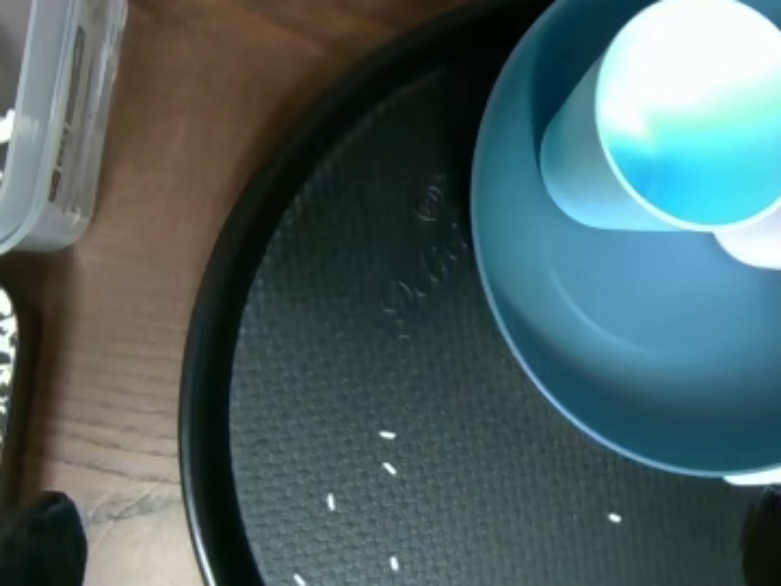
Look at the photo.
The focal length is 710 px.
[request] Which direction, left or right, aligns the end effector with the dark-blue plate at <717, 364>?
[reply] Right
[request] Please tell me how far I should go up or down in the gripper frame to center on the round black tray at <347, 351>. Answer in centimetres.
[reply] 7.9 centimetres down
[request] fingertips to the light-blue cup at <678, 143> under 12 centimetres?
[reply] No
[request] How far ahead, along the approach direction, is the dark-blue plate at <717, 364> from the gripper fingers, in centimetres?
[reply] 18.5 centimetres
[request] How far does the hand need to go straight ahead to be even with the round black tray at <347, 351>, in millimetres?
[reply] 170 millimetres
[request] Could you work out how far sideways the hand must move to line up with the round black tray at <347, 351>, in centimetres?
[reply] 2.7 centimetres to the left
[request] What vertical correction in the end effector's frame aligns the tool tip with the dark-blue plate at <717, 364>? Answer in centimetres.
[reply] 9.4 centimetres down
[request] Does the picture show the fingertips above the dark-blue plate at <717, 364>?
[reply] No
